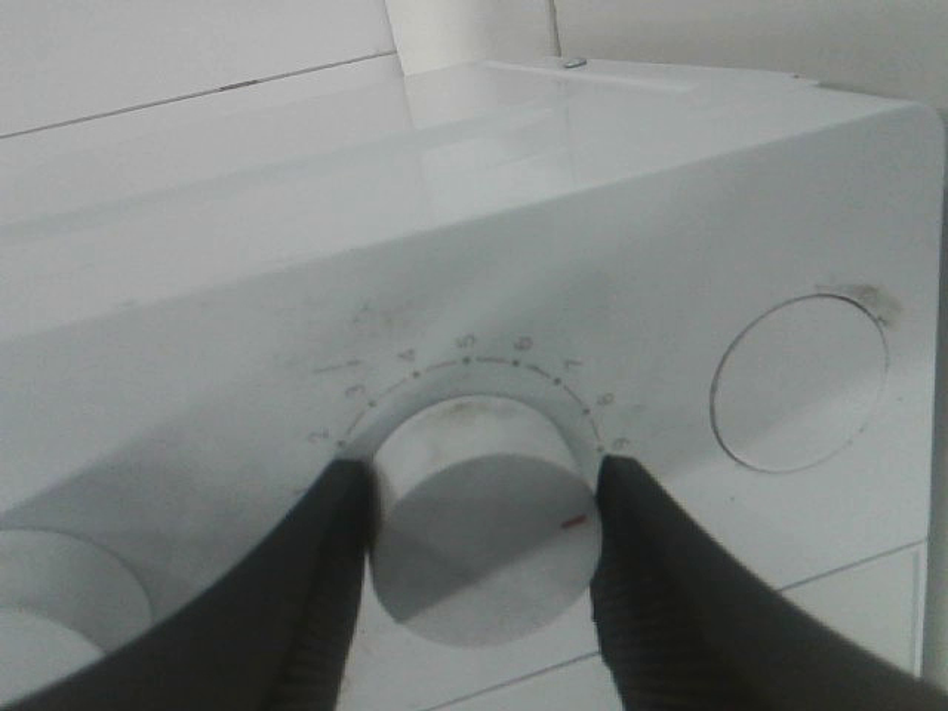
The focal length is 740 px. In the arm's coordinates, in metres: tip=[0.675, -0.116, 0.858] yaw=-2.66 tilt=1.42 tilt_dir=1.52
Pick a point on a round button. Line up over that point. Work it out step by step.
Round button: pixel (802, 378)
Where the gripper would land: (475, 518)
Error right in the picture: about -0.006 m, after correcting for the viewing angle (in raw pixels, the point is right of the landing spot)
Error up in the picture: about -0.013 m, after correcting for the viewing angle (in raw pixels, the point is above the landing spot)
Picture right, in the arm's axes = (cos(yaw), sin(yaw)) = (cos(-2.66), sin(-2.66)) = (-0.886, -0.463)
Picture up, in the arm's axes = (-sin(yaw), cos(yaw)) = (0.463, -0.886)
Move = error right * picture right + error up * picture up = -0.006 * (-0.886, -0.463) + (-0.013) * (0.463, -0.886) = (-0.001, 0.014) m
Target = tip + move = (0.675, -0.116) + (-0.001, 0.014) = (0.674, -0.102) m
Distance to move = sqrt((-0.001)^2 + 0.014^2) = 0.014 m
Lined up before moving (within 0.02 m)? 0.014 < 0.02, so yes
